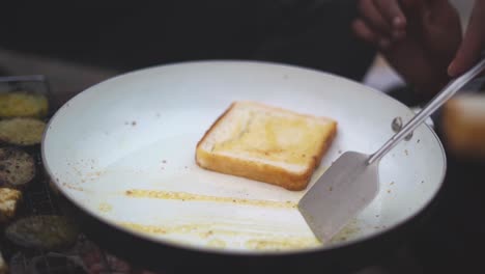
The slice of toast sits 725 mm from the camera.
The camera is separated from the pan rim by 532 mm.
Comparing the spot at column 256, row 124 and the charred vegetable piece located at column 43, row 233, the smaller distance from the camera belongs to the charred vegetable piece located at column 43, row 233.
